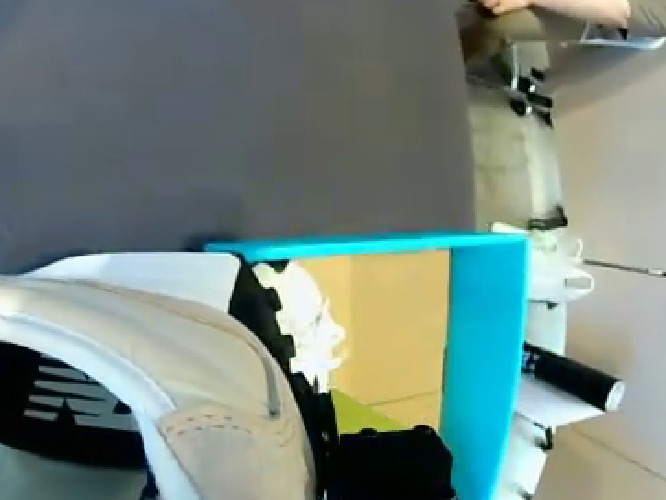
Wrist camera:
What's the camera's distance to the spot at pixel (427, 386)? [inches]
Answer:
19.2 inches
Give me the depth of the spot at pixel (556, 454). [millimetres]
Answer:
1552 millimetres
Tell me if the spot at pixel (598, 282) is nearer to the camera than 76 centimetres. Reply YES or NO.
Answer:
NO
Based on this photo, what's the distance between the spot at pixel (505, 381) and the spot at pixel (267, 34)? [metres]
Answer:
0.470 metres
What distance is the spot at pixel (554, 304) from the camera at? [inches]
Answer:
57.3 inches
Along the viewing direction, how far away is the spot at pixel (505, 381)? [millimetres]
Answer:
379 millimetres
